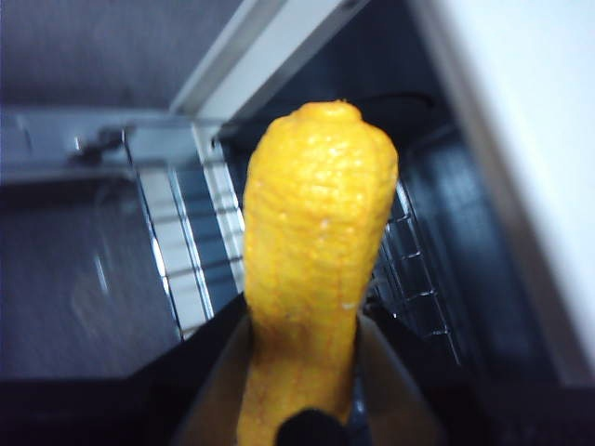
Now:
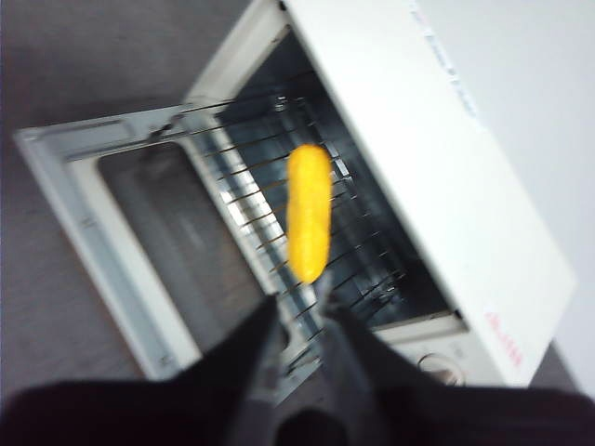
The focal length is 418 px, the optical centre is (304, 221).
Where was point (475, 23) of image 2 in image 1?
out of view
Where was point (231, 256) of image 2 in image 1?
hidden
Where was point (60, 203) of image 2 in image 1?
out of view
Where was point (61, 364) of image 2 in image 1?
out of view
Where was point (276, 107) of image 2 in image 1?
hidden
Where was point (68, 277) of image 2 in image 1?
out of view
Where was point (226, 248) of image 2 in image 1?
hidden
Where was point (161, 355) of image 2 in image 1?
out of view
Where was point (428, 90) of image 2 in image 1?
out of view
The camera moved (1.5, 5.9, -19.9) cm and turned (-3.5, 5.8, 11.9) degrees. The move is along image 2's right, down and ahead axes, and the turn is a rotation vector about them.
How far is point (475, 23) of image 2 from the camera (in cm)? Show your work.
Match in image 1: out of view, so can't triangulate
Depth: about 62.7 cm
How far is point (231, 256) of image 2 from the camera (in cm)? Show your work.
Match in image 1: hidden, so can't triangulate
Depth: about 43.1 cm
